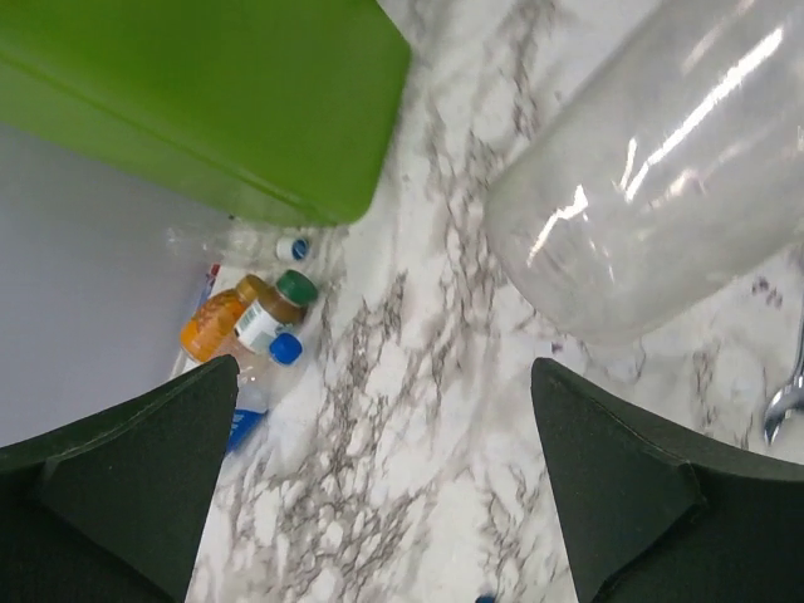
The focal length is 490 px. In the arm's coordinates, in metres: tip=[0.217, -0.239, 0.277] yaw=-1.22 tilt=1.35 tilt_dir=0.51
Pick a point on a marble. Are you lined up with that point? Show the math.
Marble: pixel (392, 484)
Where the gripper would land if lowered vertically: (606, 459)
Gap right in the image ≈ -0.185 m
Gap up in the image ≈ -0.006 m
Image right, in the arm's axes = (cos(yaw), sin(yaw)) = (cos(-1.22), sin(-1.22)) = (0.344, -0.939)
Image up, in the arm's axes = (-sin(yaw), cos(yaw)) = (0.939, 0.344)
Move = gap right * image right + gap up * image up = -0.185 * (0.344, -0.939) + (-0.006) * (0.939, 0.344) = (-0.069, 0.172) m
Goal = tip + move = (0.217, -0.239) + (-0.069, 0.172) = (0.148, -0.067) m
Distance to move = sqrt((-0.069)^2 + 0.172^2) = 0.185 m
Lined up (within 0.02 m)? 0.185 >= 0.02, so no
